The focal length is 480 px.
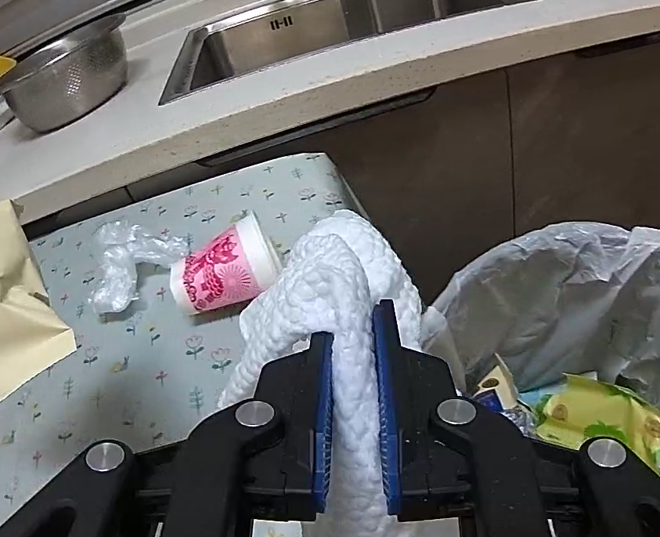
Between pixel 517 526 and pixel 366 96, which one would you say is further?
pixel 366 96

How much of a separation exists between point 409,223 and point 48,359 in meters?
0.57

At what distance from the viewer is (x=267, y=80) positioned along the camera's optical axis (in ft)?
1.85

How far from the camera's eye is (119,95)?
2.303 feet

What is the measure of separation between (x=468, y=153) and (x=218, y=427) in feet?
1.99

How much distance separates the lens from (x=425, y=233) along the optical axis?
70.0 cm

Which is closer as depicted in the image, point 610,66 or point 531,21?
point 531,21

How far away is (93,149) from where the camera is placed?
56.6 cm

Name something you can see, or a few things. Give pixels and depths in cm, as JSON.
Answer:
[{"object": "pink paper cup", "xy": [228, 269], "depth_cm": 36.4}, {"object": "white paper towel", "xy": [345, 269], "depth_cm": 13.6}, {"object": "yellow-green packet", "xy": [604, 414], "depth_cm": 35.4}]

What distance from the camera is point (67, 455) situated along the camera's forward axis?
0.32m

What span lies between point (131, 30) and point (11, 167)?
478mm

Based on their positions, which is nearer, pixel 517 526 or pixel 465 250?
pixel 517 526

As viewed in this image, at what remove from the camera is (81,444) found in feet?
1.07

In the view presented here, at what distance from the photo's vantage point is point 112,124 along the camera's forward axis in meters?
0.61

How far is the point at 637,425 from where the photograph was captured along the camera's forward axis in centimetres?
32.0

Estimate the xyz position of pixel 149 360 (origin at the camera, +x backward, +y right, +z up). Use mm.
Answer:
(-373, -146, -78)

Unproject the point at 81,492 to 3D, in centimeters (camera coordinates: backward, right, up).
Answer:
(-6.1, -3.7, -3.5)

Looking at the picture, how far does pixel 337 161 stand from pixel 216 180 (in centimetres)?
15.2
